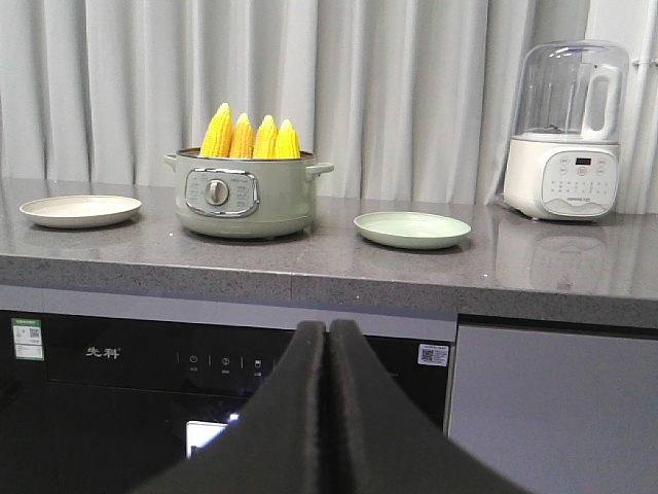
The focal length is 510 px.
1. The spot at <308, 142> or the spot at <366, 281>: which one is nearer the camera? Return JSON.
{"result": "spot at <366, 281>"}
2. Range to the spot at <610, 106> (m)? Return JSON.
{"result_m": 1.04}
3. Of the spot at <552, 300> and the spot at <216, 95>, which one is farther from the camera? Return JSON.
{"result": "spot at <216, 95>"}
4. Work out how far the spot at <84, 121> is from the camera's viewpoint. I need it in m. Return JSON.
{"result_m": 1.34}
5. How far into the scene is the spot at <256, 36>, counting from the camera (m)? Return JSON.
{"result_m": 1.22}
6. Now find how far the spot at <610, 106> is from the spot at <552, 300>. I need it in m. Return JSON.
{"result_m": 0.58}
